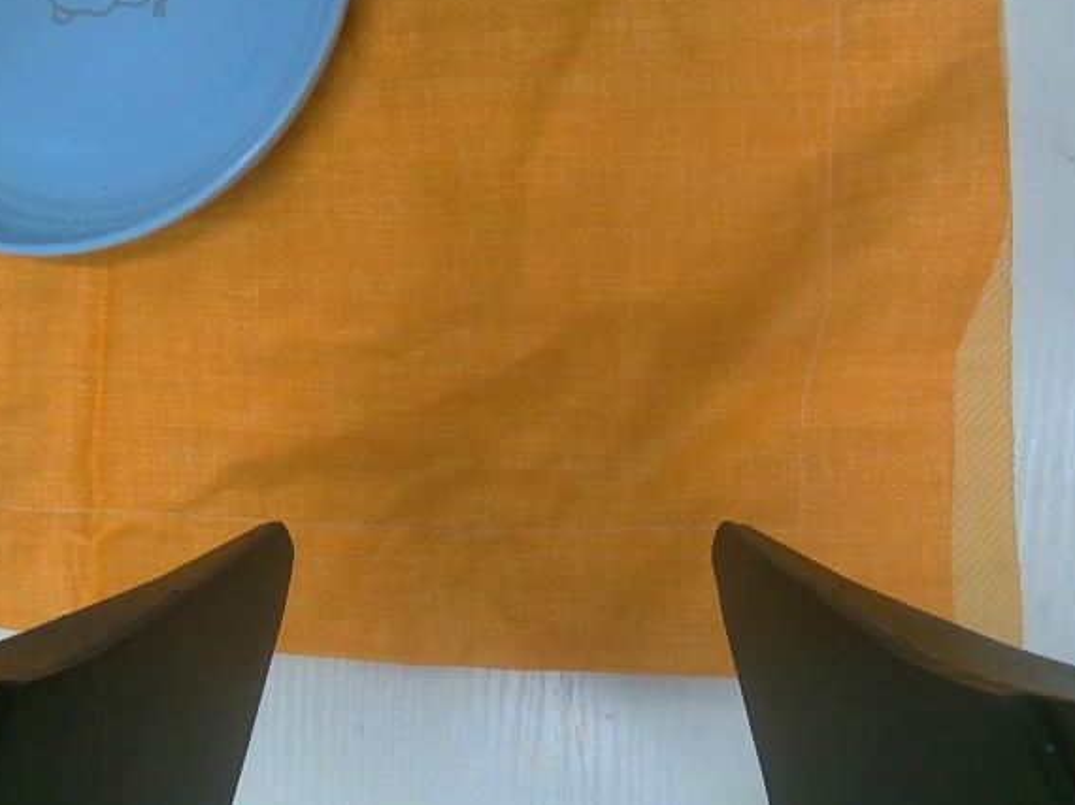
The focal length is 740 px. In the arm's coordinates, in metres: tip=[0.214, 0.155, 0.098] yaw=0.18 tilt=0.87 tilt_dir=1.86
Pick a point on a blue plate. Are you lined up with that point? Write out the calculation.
Blue plate: at (74, 117)
Going straight down, the gripper lands at: (532, 499)
Gap right in the picture ≈ -0.155 m
Gap up in the picture ≈ 0.128 m
Picture right, in the arm's axes = (cos(yaw), sin(yaw)) = (cos(0.18), sin(0.18)) = (0.984, 0.179)
Picture up, in the arm's axes = (-sin(yaw), cos(yaw)) = (-0.179, 0.984)
Move = gap right × picture right + gap up × picture up = -0.155 × (0.984, 0.179) + 0.128 × (-0.179, 0.984) = (-0.175, 0.098) m
Target = tip + move = (0.214, 0.155) + (-0.175, 0.098) = (0.039, 0.253) m
Distance to move = √((-0.175)² + 0.098²) = 0.201 m
Lined up (within 0.02 m)? 0.201 ≥ 0.02, so no
